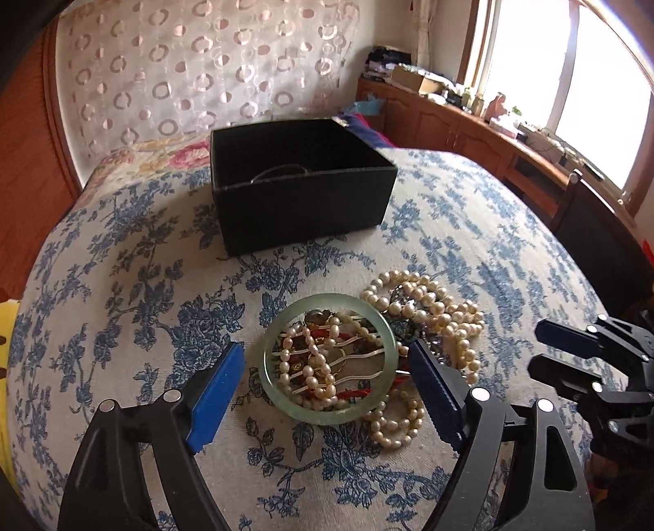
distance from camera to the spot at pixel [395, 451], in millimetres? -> 103 mm
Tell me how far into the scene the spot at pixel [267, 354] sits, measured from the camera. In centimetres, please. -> 12.4 cm
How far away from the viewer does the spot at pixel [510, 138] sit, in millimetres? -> 937 mm
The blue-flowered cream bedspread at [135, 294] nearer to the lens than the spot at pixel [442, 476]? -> no
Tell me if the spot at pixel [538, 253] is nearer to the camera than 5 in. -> no
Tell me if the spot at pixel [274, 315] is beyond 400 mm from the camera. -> no
